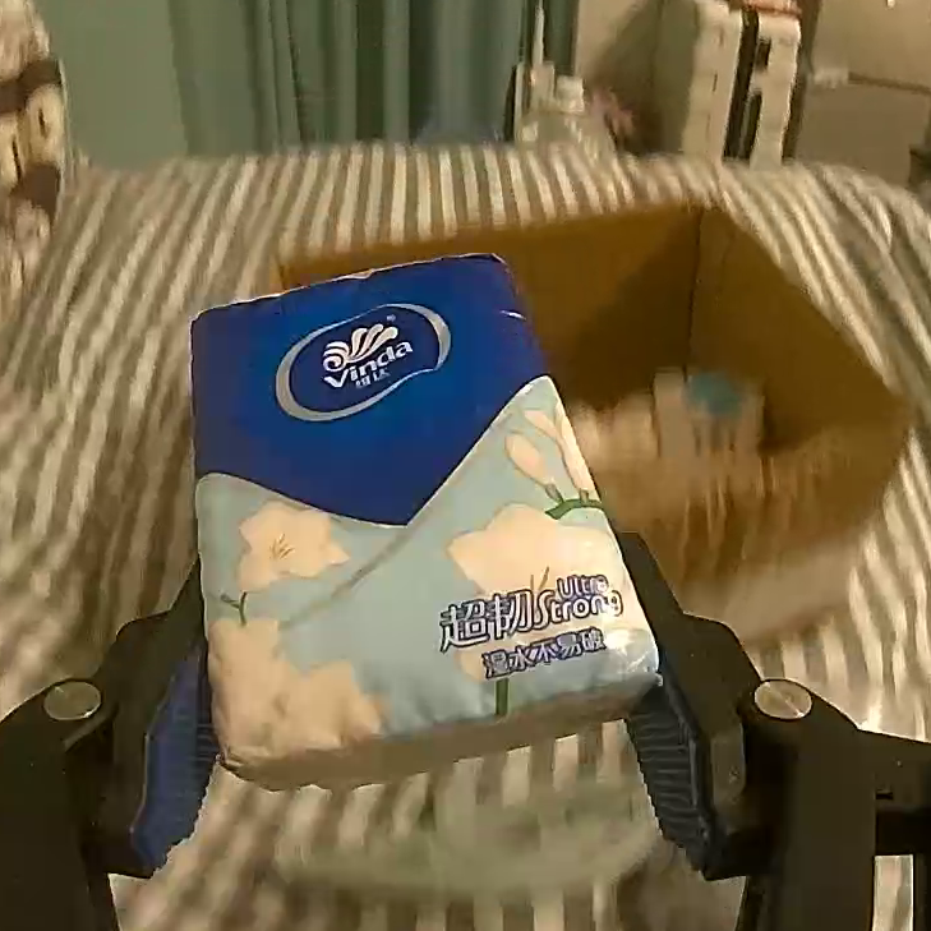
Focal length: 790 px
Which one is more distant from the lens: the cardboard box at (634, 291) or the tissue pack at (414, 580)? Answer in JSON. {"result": "cardboard box"}
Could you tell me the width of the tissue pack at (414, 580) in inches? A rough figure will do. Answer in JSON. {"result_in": 2}
